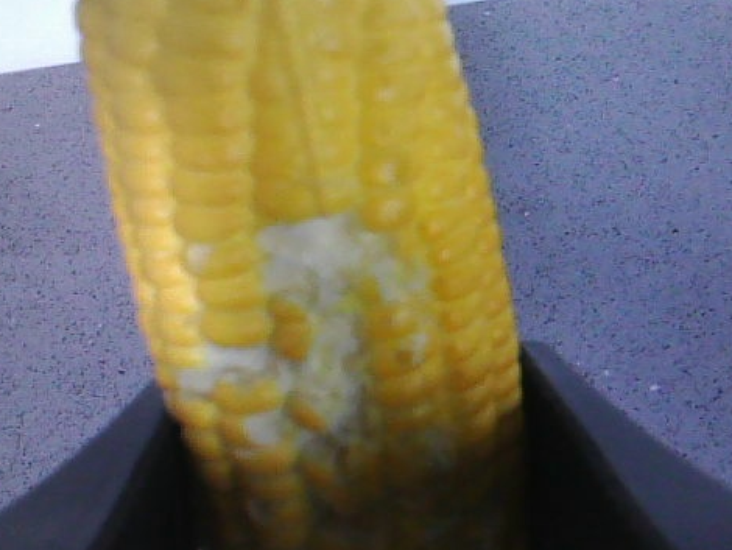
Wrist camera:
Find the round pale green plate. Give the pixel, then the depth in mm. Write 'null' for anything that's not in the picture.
null
